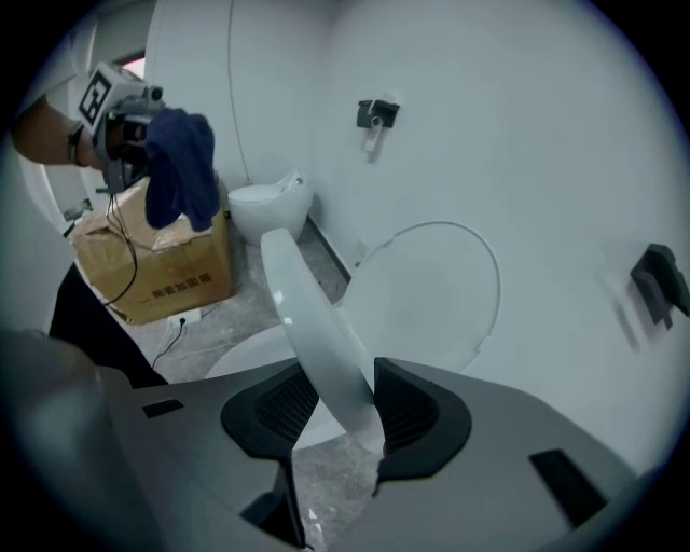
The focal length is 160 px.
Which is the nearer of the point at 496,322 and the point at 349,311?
the point at 496,322

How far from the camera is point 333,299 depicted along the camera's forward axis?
1.12 meters

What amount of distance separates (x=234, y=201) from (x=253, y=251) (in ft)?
1.35

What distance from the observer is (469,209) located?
1.378 ft

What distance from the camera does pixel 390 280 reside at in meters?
0.38

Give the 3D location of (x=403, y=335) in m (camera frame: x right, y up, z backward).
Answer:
(0.126, -0.134, -0.351)

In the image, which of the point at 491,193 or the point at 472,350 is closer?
the point at 472,350

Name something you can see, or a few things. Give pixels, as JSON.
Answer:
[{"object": "toilet seat", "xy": [316, 322]}]

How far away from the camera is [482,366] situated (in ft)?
1.47

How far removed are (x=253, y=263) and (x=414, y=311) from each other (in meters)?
1.15

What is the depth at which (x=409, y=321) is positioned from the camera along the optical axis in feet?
1.12

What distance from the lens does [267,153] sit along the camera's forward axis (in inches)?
44.96

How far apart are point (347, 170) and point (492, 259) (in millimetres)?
972

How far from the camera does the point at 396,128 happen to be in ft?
1.79

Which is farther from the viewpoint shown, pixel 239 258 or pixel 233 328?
pixel 239 258

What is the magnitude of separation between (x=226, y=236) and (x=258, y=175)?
0.68 meters

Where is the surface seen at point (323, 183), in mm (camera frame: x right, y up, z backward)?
(-201, 759, -1204)

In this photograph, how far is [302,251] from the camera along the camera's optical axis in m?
1.36
